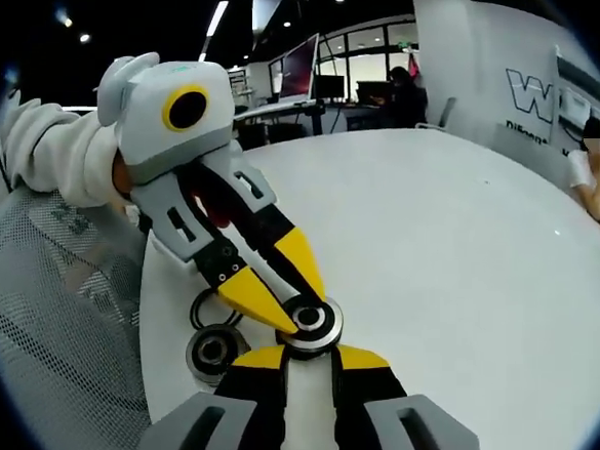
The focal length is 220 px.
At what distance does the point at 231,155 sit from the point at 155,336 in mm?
154

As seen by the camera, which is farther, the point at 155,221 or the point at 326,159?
the point at 326,159

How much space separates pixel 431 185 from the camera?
0.30m

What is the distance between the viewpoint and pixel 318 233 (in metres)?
0.22

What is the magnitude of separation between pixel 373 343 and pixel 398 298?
0.04 meters

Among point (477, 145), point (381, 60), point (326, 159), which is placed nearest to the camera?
point (326, 159)

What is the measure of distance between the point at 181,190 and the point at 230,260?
0.06 metres

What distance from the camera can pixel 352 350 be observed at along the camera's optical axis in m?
0.09

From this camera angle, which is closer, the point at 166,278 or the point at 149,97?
the point at 149,97

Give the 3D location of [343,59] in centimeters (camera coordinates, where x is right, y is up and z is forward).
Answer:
(71.6, 298.5, 301.3)

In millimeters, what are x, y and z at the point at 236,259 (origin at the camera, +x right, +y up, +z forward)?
(-34, -18, 112)

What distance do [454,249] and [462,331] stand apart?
0.10m

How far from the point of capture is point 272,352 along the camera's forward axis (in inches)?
3.59

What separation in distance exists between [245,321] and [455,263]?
192mm

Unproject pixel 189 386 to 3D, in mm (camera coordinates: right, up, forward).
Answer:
(-75, -104, 99)

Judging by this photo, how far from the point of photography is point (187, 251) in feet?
0.34

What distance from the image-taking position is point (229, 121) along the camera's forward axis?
4.89 inches

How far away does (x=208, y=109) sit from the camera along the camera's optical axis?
0.10 metres

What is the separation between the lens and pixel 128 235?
0.757 feet

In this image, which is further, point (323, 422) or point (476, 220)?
point (476, 220)

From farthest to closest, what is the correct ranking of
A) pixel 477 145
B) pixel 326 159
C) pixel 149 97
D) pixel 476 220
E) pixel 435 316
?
pixel 477 145
pixel 326 159
pixel 476 220
pixel 435 316
pixel 149 97

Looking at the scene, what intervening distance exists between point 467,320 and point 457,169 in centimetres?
38.6

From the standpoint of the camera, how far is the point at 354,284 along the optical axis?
163 millimetres
